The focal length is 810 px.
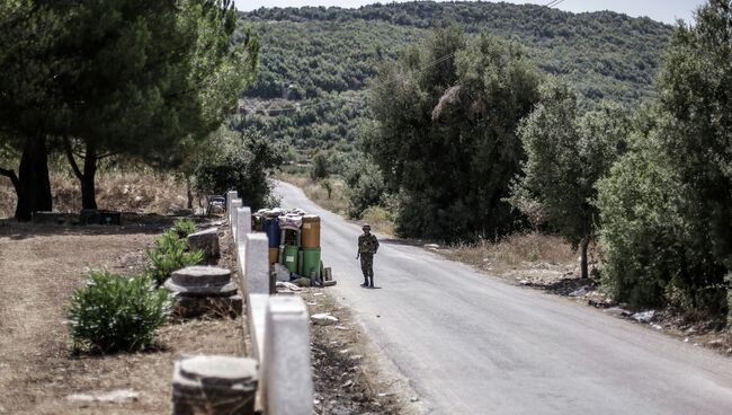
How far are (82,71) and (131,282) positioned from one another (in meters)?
20.1

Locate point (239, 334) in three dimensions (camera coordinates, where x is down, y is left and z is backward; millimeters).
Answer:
(1491, 1491, -9516)

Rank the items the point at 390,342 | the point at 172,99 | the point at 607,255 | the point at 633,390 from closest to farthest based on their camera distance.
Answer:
1. the point at 633,390
2. the point at 390,342
3. the point at 607,255
4. the point at 172,99

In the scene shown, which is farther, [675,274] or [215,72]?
[215,72]

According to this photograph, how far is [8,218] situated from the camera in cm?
3064

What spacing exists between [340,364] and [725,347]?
6951 millimetres

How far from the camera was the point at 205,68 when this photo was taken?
34.6 m

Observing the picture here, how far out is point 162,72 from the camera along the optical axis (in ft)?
98.3

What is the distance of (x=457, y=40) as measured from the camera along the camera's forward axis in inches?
1628

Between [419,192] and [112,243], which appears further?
[419,192]

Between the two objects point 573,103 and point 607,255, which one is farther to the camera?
point 573,103

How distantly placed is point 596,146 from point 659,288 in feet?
17.4

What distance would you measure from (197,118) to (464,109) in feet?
42.5

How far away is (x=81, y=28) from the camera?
2686 centimetres

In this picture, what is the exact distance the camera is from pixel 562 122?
75.6 ft

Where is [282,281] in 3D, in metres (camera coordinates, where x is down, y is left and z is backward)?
(1.74, 1.98, -19.12)

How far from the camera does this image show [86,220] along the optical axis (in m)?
28.0

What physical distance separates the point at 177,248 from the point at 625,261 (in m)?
10.2

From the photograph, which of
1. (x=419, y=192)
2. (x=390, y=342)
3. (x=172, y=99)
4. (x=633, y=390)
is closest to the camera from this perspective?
(x=633, y=390)

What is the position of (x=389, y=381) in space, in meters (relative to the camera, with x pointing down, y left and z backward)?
(2.33, -0.31, -10.80)

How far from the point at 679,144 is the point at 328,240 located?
19980mm

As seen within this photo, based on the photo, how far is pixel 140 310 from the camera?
9.38 meters

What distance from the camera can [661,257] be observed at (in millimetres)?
17609
